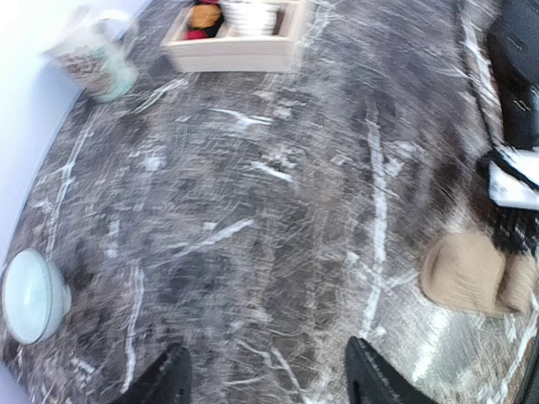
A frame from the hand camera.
Is the pale green bowl at (34, 295) left or right of the gripper, and by how much in metres? Roughly is fine. Use a full sentence. The left-right offset of the pale green bowl at (34, 295) with respect to the end effector is 0.28 meters left.
Teleop check — nudging the hand 0.09 meters forward, would it still be short of the pale green bowl at (34, 295)? yes
